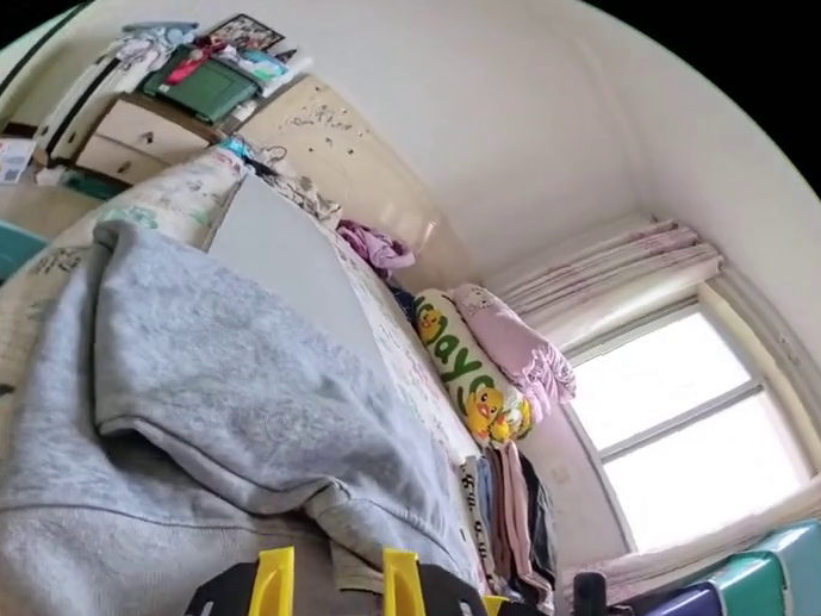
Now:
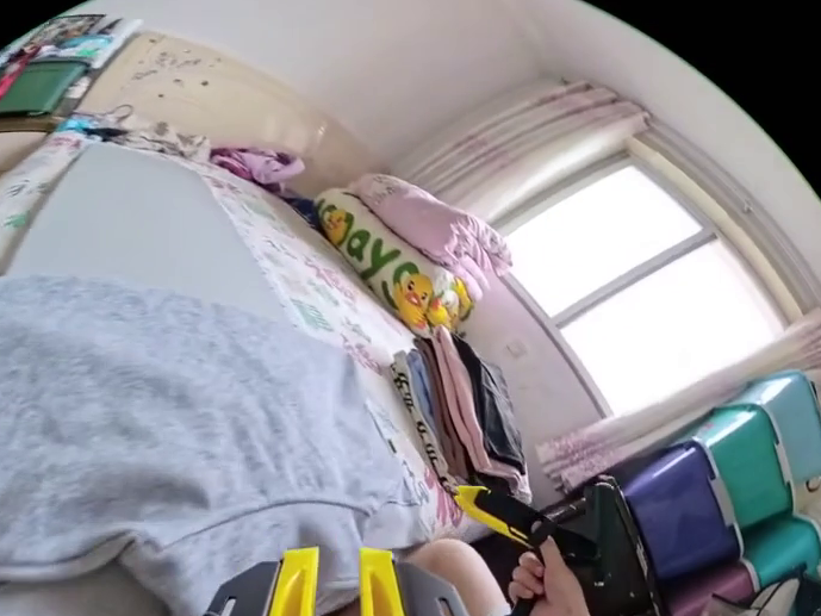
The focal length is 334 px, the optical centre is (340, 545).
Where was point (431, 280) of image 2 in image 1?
[503, 397]
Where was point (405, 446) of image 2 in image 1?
[466, 536]
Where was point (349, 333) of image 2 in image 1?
[434, 428]
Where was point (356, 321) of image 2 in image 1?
[439, 418]
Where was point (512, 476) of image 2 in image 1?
[545, 588]
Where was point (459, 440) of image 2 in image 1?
[509, 545]
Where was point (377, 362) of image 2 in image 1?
[452, 460]
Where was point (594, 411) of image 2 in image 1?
[621, 546]
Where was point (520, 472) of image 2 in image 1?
[551, 587]
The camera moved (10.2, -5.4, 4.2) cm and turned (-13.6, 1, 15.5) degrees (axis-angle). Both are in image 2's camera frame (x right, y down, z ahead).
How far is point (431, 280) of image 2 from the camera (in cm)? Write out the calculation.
Match in image 1: (503, 397)
Lens distortion: too large to triangulate
Depth by eye ≈ 109.8 cm
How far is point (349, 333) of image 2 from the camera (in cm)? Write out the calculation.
Match in image 1: (434, 428)
Lens distortion: too large to triangulate
Depth by eye ≈ 73.4 cm
